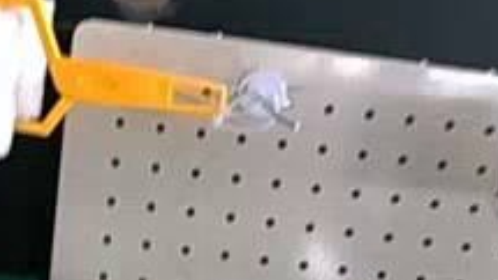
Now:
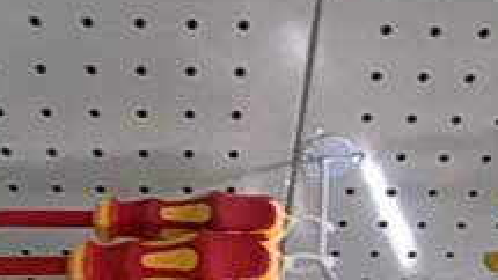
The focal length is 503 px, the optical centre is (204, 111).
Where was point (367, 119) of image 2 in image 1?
out of view
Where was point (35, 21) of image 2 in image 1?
[387, 237]
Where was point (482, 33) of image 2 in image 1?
out of view
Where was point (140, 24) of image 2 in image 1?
[463, 247]
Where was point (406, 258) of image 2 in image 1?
out of view
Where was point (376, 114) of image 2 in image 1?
out of view
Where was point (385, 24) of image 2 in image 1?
out of view
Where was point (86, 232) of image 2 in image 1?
out of view
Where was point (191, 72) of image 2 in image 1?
out of view
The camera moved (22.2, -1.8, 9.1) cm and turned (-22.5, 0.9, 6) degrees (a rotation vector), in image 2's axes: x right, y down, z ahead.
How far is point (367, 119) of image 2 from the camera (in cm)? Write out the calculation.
Match in image 1: out of view, so can't triangulate
Depth ~ 31.6 cm
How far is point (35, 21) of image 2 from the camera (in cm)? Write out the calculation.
Match in image 1: (387, 237)
Lens distortion: small
With the camera's turn undone = (387, 237) rotated by (22.5, -0.9, -6) degrees = (377, 17)
Shift in x = 377 - 35 = 342 px
Pixels from centre = 377 - 204 = 173 px
Depth = (focal length * move right - pixels from centre * move ahead) / shift = (503 * 22.2 - 173 * 9.1) / 342 = (11166.6 - 1574.3) / 342 = 9592.3 / 342 = 28.0 cm
